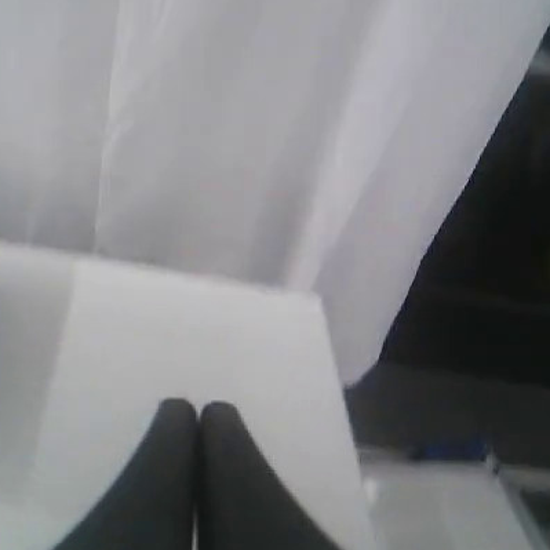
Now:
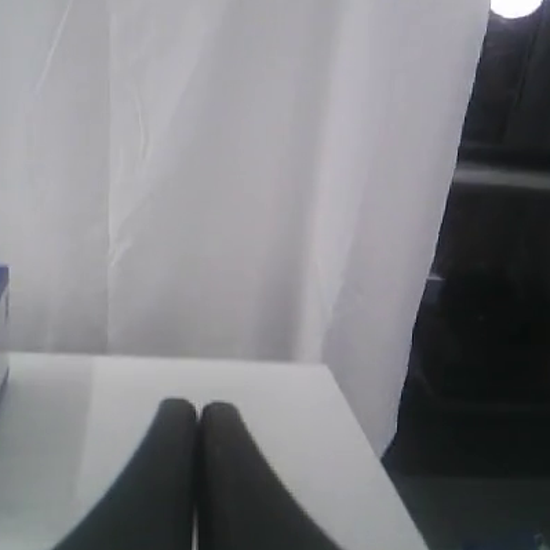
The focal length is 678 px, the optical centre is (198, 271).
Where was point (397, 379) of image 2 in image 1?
[389, 312]
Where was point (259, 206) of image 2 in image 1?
[276, 115]
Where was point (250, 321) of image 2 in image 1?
[246, 233]
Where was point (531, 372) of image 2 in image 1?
[523, 264]
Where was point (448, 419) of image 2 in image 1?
[430, 303]
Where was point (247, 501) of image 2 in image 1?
on the gripper
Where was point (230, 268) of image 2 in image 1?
[233, 177]
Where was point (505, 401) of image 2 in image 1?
[490, 291]
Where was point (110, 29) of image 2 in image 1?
out of view
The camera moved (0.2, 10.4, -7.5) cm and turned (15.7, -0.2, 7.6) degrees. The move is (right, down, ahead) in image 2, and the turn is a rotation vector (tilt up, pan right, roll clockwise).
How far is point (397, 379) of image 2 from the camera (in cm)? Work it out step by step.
Same point in image 1: (389, 312)
Lens distortion: small
With the camera's turn undone = (389, 312) rotated by (-15.7, 0.2, -7.6) degrees = (418, 478)
Parallax in y = 478 - 379 = 99 px
Pixels from centre = 478 - 271 = 207 px
Depth = (focal length · move down - pixels from centre · move ahead) / parallax = (678 · 10.4 - 207 · (-7.5)) / 99 = (7051.2 - (-1552.5)) / 99 = 8603.7 / 99 = 86.9 cm
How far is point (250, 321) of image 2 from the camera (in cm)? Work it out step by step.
Same point in image 1: (246, 233)
Lens distortion: small
With the camera's turn undone = (246, 233) rotated by (-15.7, 0.2, -7.6) degrees = (256, 414)
Parallax in y = 414 - 321 = 93 px
Pixels from centre = 414 - 271 = 143 px
Depth = (focal length · move down - pixels from centre · move ahead) / parallax = (678 · 10.4 - 143 · (-7.5)) / 93 = (7051.2 - (-1072.5)) / 93 = 8123.7 / 93 = 87.4 cm
